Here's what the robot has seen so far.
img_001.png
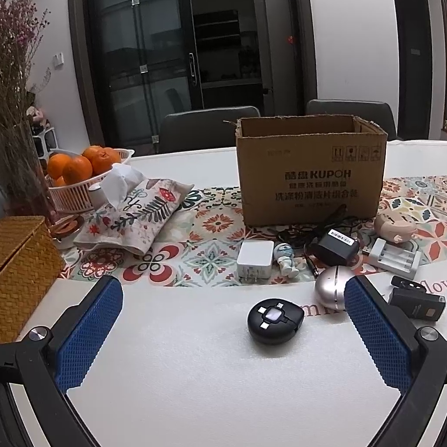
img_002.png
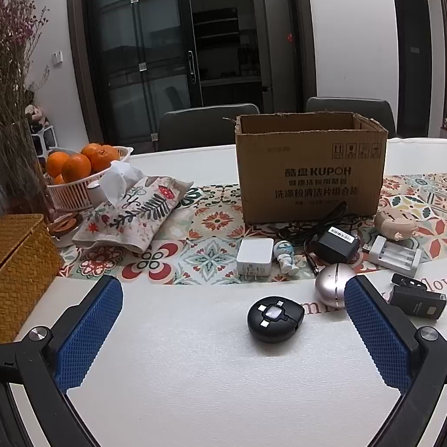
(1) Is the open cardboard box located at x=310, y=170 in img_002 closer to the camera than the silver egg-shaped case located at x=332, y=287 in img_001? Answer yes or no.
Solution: no
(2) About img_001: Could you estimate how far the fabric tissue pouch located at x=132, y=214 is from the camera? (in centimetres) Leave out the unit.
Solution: 39.6
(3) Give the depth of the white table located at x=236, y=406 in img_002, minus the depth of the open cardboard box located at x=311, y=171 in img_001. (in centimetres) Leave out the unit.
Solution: -18.7
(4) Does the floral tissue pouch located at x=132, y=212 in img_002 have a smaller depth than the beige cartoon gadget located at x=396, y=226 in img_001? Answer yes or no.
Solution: no
